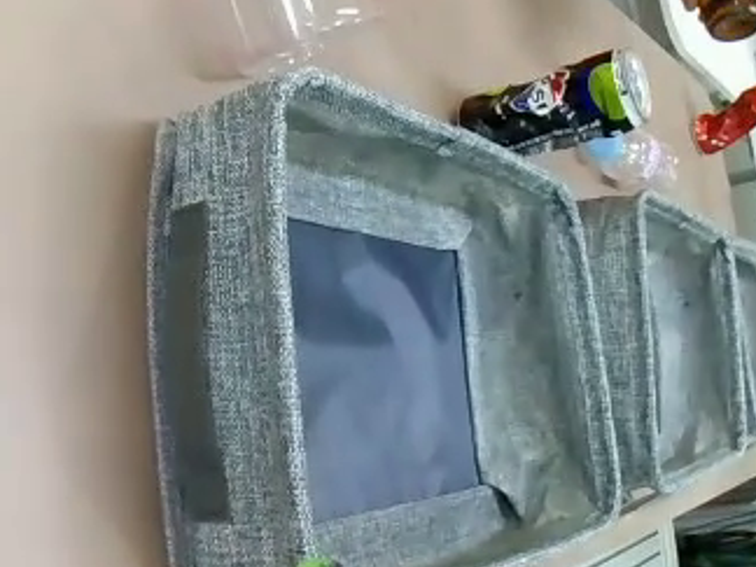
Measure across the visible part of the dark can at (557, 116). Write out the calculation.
Actual size ≈ 5.2 cm
Edges: (546, 76), (566, 148)
Size in pixels = √((566 − 546)² + (148 − 76)²) = 75 px
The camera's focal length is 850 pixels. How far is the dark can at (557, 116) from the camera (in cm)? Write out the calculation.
Distance = focal length × actual size ÷ size in pixels = 850 × 5.2 ÷ 75 = 58.9 cm
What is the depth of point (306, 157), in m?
0.426
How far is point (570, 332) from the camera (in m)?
0.539
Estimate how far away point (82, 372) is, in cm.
32.5
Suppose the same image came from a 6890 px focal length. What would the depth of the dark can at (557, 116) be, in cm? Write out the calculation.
Distance = focal length × actual size ÷ size in pixels = 6890 × 5.2 ÷ 75 = 477.7 cm
